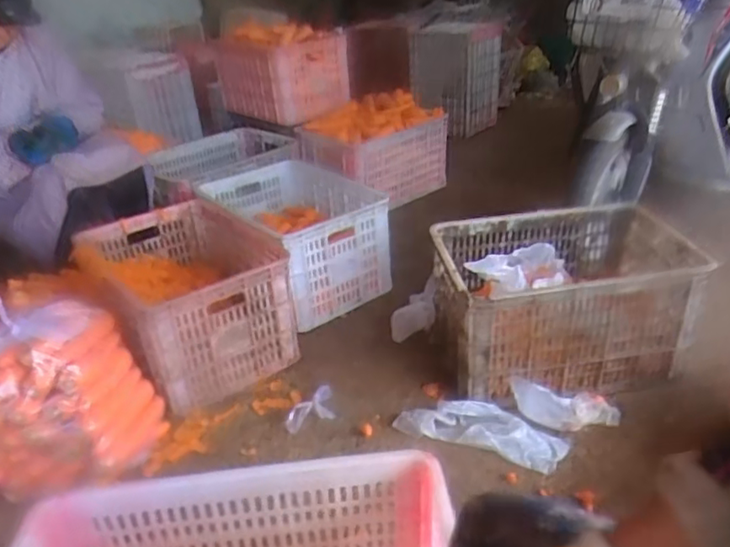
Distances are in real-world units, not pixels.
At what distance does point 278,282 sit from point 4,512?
2.399 ft

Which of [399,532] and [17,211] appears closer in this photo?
[399,532]

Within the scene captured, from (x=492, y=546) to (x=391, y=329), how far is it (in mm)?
1193

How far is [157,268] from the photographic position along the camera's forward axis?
1782mm

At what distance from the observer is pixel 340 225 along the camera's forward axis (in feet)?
5.469

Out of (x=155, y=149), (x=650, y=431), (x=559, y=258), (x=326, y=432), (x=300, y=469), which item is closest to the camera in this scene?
(x=300, y=469)

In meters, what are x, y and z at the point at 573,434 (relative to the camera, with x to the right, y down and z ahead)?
(0.447, 0.345, 1.281)

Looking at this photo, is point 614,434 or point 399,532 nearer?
point 399,532

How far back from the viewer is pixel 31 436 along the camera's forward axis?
3.751 feet

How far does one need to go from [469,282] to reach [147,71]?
1.779 metres

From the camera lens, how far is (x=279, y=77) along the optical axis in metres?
2.349

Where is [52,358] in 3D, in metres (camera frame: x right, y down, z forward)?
(-0.576, 0.156, 1.123)

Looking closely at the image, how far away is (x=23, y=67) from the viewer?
5.479ft

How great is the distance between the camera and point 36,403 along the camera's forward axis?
1.116 m

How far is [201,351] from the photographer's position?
1435 millimetres

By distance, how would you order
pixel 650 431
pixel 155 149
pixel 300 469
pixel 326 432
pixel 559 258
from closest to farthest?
pixel 300 469 < pixel 650 431 < pixel 326 432 < pixel 559 258 < pixel 155 149

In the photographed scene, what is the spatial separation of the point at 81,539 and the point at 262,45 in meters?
1.839

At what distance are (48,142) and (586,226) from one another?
5.151ft

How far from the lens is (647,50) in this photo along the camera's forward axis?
4.970 feet

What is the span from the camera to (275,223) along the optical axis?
1981 millimetres

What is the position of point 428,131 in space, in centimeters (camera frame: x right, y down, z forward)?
(24.9, -55.8, 236.9)

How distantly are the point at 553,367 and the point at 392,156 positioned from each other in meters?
1.178

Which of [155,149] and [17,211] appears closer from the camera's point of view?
[17,211]
